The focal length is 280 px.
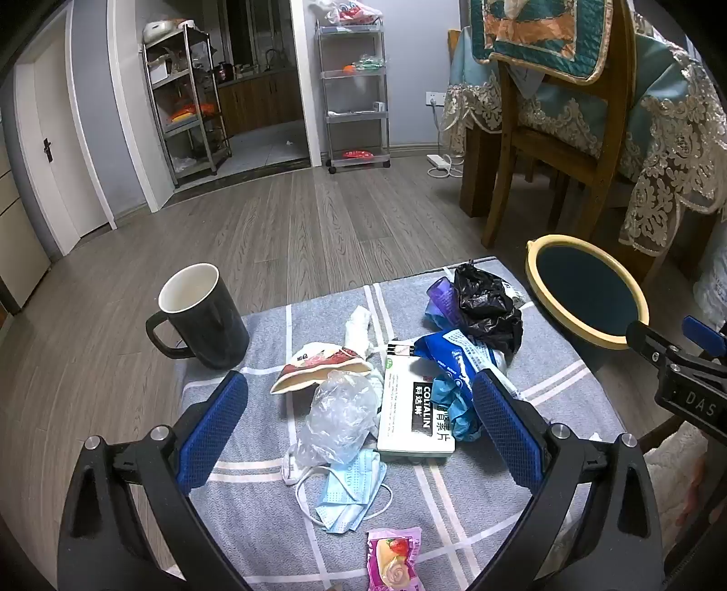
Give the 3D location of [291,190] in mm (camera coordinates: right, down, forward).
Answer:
(-333, -523, 1282)

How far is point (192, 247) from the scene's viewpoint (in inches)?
39.43

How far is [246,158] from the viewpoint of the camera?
1950mm

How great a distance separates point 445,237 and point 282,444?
818 mm

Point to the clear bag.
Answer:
(341, 418)

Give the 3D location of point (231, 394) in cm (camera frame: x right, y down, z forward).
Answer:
(-4.8, 3.6, 9.2)

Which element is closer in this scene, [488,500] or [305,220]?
[488,500]

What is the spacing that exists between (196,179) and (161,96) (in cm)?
83.1

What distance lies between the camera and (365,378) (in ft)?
0.869

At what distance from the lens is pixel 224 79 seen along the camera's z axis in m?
2.206

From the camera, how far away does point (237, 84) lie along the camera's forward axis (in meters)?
2.236

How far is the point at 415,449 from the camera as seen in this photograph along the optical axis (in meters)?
0.220

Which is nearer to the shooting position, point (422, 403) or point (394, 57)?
point (422, 403)

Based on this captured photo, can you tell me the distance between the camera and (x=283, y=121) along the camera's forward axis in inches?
106.50

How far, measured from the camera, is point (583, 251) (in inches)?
16.31

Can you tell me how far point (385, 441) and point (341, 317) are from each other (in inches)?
7.23

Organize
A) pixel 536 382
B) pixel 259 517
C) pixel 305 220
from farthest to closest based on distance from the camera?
pixel 305 220, pixel 536 382, pixel 259 517

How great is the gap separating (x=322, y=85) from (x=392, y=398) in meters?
1.515

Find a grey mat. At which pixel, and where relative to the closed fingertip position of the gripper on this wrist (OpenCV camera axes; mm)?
[455, 509], offset (89, 163, 63)
